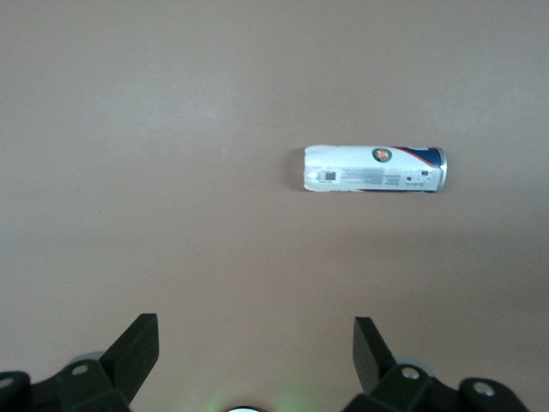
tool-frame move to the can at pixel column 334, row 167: Right by 98 mm, up by 96 mm, forward by 356 mm
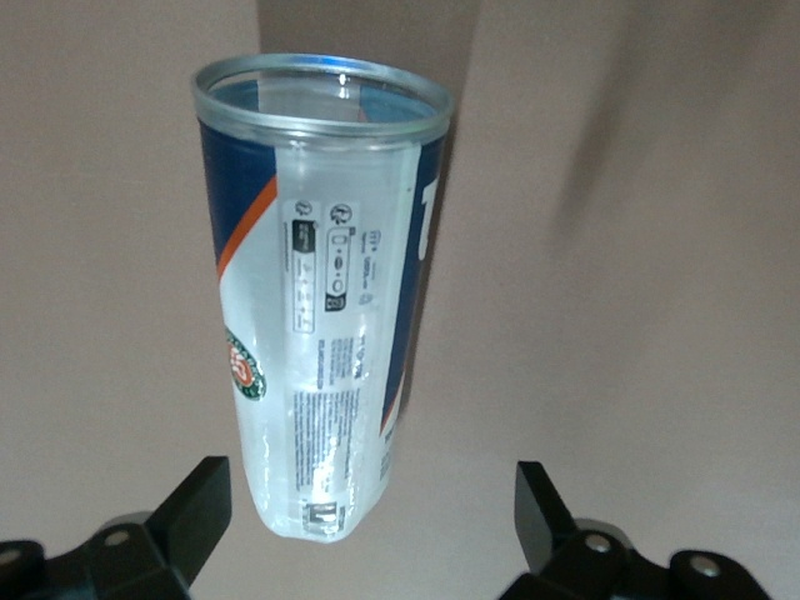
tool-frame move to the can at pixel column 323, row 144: Left by 9 mm, up by 105 mm, back by 39 mm
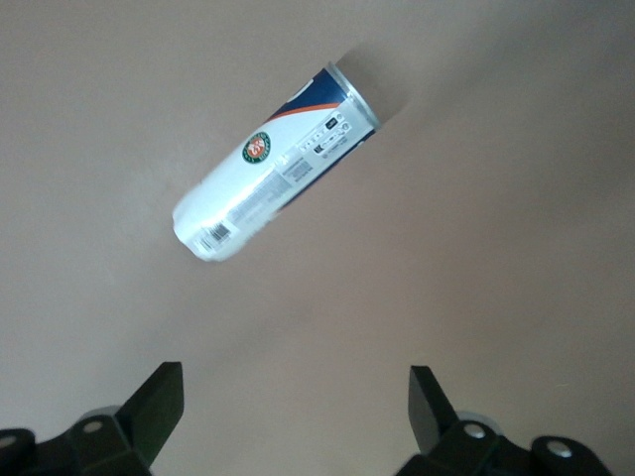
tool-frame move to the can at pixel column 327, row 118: Right by 16 mm, up by 151 mm, forward by 168 mm
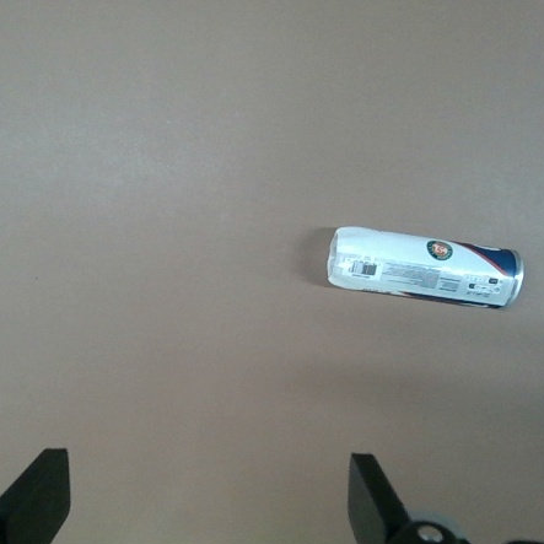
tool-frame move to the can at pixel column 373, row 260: Right by 164 mm, up by 73 mm, forward by 390 mm
